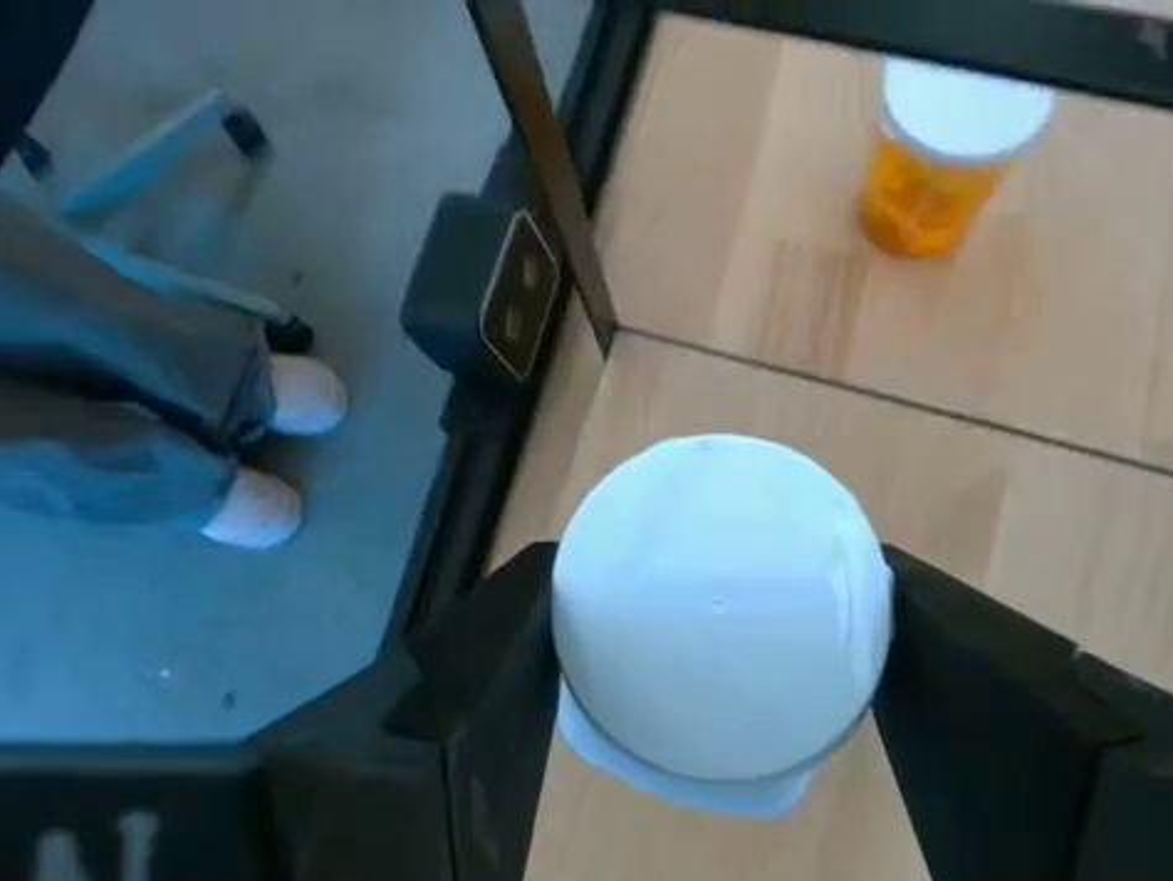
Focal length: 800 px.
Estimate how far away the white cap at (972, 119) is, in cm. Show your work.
Actual span ~ 4.2 cm
Edges: (883, 102), (1041, 133)
Apparent span = sqrt((1041 - 883)**2 + (133 - 102)**2) = 161 px
Depth = focal length * actual span / apparent span = 800 * 4.2 / 161 = 20.9 cm
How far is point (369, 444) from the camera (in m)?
1.139
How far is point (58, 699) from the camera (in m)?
1.113
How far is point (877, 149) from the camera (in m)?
0.235
